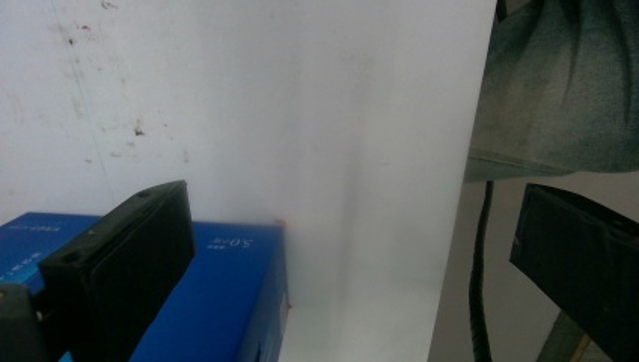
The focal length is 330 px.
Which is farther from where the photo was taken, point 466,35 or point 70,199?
point 70,199

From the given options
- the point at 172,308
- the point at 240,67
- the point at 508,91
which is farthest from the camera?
the point at 508,91

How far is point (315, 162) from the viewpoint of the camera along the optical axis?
0.256m

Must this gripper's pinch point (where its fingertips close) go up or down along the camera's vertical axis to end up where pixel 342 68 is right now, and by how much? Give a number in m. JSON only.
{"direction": "up", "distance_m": 0.086}

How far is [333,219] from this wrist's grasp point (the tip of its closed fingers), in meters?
0.164

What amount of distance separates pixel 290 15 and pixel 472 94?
135 mm

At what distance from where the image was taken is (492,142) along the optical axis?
36.0cm

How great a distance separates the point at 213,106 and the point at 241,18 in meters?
0.065

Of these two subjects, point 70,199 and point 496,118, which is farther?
point 496,118

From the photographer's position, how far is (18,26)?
0.775 ft

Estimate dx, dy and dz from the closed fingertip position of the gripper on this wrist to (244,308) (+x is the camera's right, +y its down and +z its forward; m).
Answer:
(-0.056, 0.070, 0.087)

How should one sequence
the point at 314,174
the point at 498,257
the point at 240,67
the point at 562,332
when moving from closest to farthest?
1. the point at 240,67
2. the point at 314,174
3. the point at 498,257
4. the point at 562,332

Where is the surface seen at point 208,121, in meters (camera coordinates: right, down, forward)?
(-0.085, -0.046, 0.251)

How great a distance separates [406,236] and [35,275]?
0.896 ft

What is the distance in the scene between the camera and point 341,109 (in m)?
0.238

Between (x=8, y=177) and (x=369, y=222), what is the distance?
323 mm

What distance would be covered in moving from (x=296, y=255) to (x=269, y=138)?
0.110 m

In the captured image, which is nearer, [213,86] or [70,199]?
[213,86]

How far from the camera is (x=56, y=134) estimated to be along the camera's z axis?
269 millimetres

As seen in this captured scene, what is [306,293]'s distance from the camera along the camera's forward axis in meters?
0.311

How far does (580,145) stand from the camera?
1.109 ft

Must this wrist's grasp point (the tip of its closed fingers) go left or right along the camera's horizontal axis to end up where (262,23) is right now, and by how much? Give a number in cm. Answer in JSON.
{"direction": "left", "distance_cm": 4.8}

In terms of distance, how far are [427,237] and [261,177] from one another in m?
0.147

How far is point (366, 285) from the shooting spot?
0.300 meters

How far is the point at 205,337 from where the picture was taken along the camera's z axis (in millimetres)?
181

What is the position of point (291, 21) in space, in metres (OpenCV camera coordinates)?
(-0.019, -0.107, 0.218)

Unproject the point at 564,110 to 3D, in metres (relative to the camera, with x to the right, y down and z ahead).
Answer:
(0.249, -0.072, 0.331)
